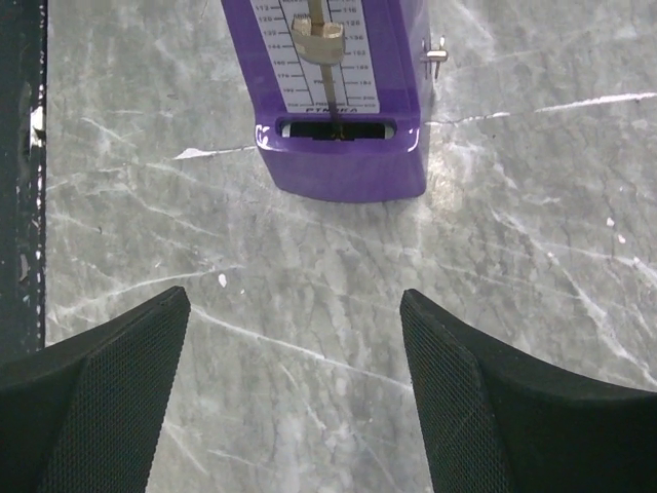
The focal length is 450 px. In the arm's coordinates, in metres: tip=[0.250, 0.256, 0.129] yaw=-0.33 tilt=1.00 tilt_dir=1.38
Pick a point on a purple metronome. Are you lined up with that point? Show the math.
Purple metronome: pixel (340, 57)
Going straight down, the gripper lands at: (342, 298)
Gap right in the image ≈ 0.015 m
Gap up in the image ≈ 0.094 m
Image right, in the arm's axes = (cos(yaw), sin(yaw)) = (cos(-0.33), sin(-0.33)) = (0.946, -0.324)
Image up, in the arm's axes = (-sin(yaw), cos(yaw)) = (0.324, 0.946)
Move = gap right × image right + gap up × image up = 0.015 × (0.946, -0.324) + 0.094 × (0.324, 0.946) = (0.045, 0.084) m
New position = tip + move = (0.250, 0.256) + (0.045, 0.084) = (0.295, 0.340) m
Distance to move = √(0.045² + 0.084²) = 0.095 m
Lined up (within 0.02 m)? 0.095 ≥ 0.02, so no
